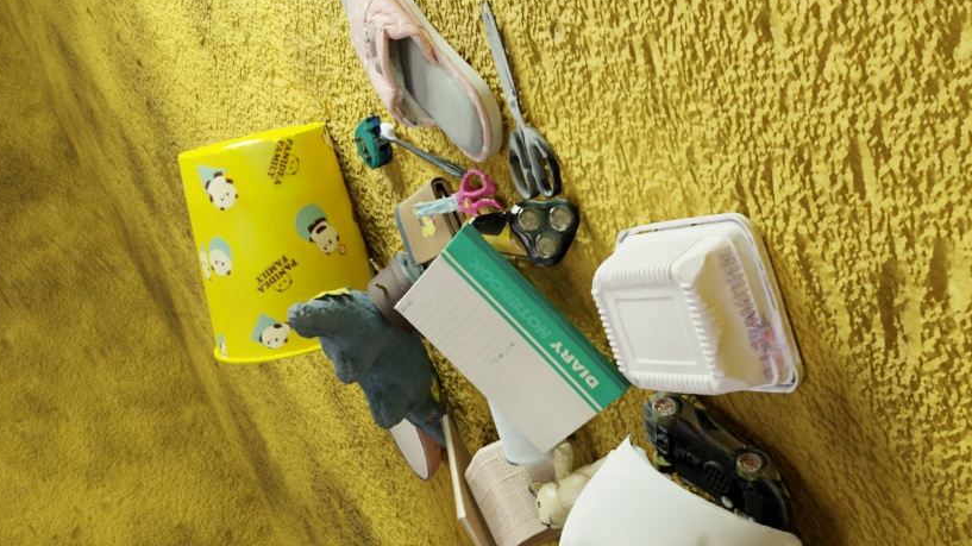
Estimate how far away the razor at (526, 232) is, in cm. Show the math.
Edges: (472, 224), (579, 219)
True size across the view ≈ 9.8 cm
Apparent size = sqrt((579 - 472)^2 + (224 - 219)^2) = 107 px
Focal length ≈ 1090 px
Depth = focal length * true size / apparent size = 1090 * 9.8 / 107 = 99.8 cm
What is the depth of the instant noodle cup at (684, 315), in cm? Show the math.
Edges: (594, 303), (782, 303)
True size across the view ≈ 14.1 cm
Apparent size = 782 - 594 = 188 px
Depth = focal length * true size / apparent size = 1090 * 14.1 / 188 = 81.8 cm
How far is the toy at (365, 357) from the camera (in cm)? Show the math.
Edges: (315, 297), (443, 441)
True size across the view ≈ 22.5 cm
Apparent size = sqrt((443 - 315)^2 + (441 - 297)^2) = 193 px
Depth = focal length * true size / apparent size = 1090 * 22.5 / 193 = 127.1 cm
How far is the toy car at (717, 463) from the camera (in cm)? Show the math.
Edges: (644, 417), (790, 502)
True size across the view ≈ 13.5 cm
Apparent size = sqrt((790 - 644)^2 + (502 - 417)^2) = 169 px
Depth = focal length * true size / apparent size = 1090 * 13.5 / 169 = 87.1 cm
